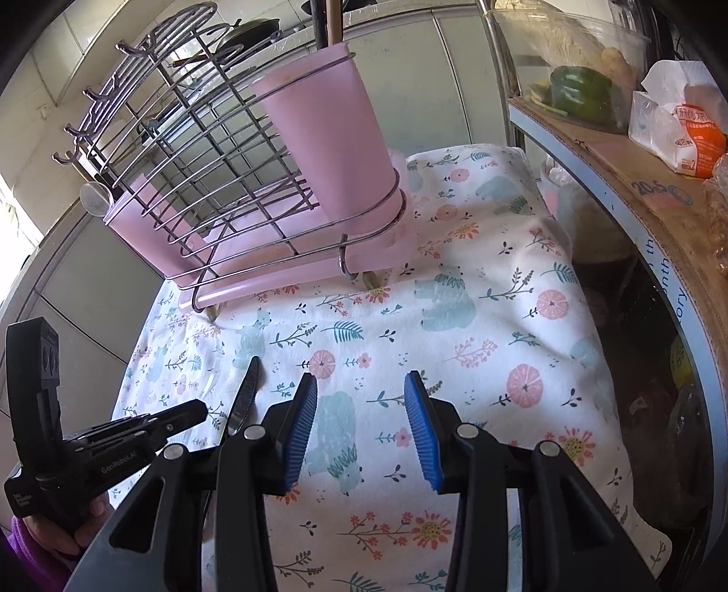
depth from camera for the spot at pixel (181, 321)
Use a full sentence.
=> Seen from the camera, the spot at pixel (181, 321) lies at a depth of 0.301m.
Work out how far the spot at pixel (310, 499) is from the camera's viewpoint. Use a full sentence.
=> The photo places the spot at pixel (310, 499) at a depth of 0.136m.
Estimate how far from the lens the spot at pixel (594, 221) is. Use a full sentence.
=> The range from the camera to the spot at pixel (594, 221) is 0.343m.
Give the depth of the spot at pixel (581, 296) relative to the camera. Use a full sentence.
=> From where the picture was taken, the spot at pixel (581, 296) is about 0.136m away.
So how far away from us is the spot at pixel (387, 544) in this picture? Use a full sentence.
=> The camera sees the spot at pixel (387, 544) at a depth of 0.107m.
What is the Euclidean distance between the spot at pixel (181, 321) and the spot at pixel (594, 221)? Use a full sentence.
=> The straight-line distance between the spot at pixel (181, 321) and the spot at pixel (594, 221) is 0.653m.
Find the depth of the spot at pixel (274, 265). Use a full sentence.
=> In camera coordinates, the spot at pixel (274, 265) has a depth of 0.221m.
